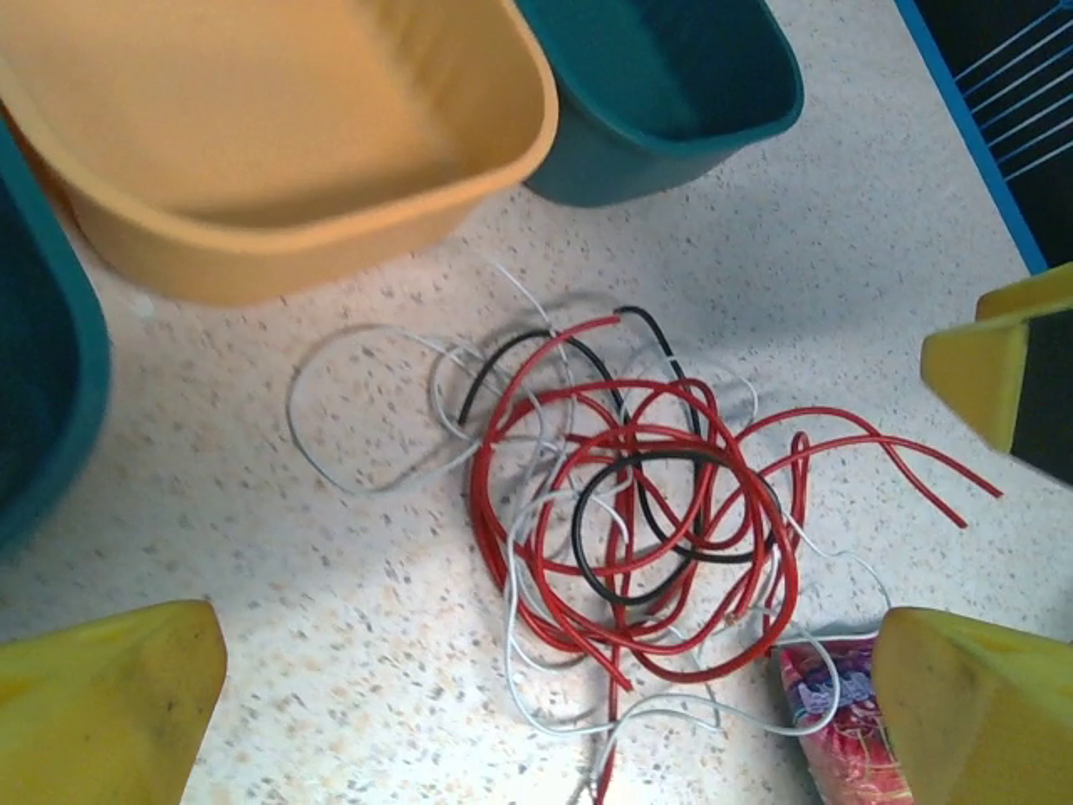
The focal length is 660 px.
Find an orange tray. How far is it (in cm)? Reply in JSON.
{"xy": [243, 151], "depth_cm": 23.5}
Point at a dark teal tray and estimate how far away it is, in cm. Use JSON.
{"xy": [673, 84], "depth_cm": 36.8}
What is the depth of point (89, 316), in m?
0.138
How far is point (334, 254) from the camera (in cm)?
19.5
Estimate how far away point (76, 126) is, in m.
0.209
